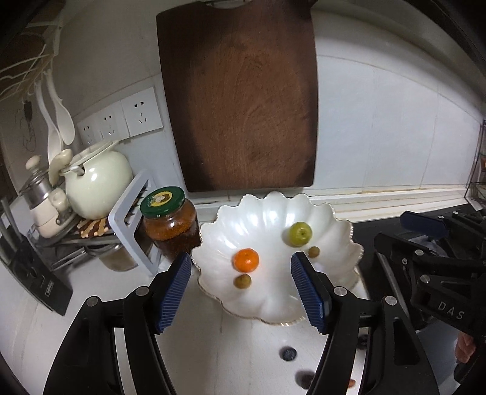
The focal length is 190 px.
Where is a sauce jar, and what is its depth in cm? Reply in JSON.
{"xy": [171, 224], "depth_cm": 28.8}
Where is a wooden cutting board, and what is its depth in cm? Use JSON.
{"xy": [240, 70], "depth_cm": 24.4}
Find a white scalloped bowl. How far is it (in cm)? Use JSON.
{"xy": [258, 224], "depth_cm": 39.9}
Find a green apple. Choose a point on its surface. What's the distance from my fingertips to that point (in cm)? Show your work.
Where the fingertips would meet: pixel (240, 255), depth ≈ 13.1 cm
Green apple: pixel (299, 232), depth ≈ 33.1 cm
Ahead = object depth - fingertip depth = 33.1 - 13.1 = 20.0 cm
Right of the fingertips ≈ 10.8 cm
Down from the fingertips ≈ 1.4 cm
Distance = sqrt(ahead^2 + right^2 + down^2) = sqrt(20.0^2 + 10.8^2 + 1.4^2) = 22.8 cm
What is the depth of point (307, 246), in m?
0.349
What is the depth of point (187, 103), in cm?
28.0
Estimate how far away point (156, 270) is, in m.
0.337
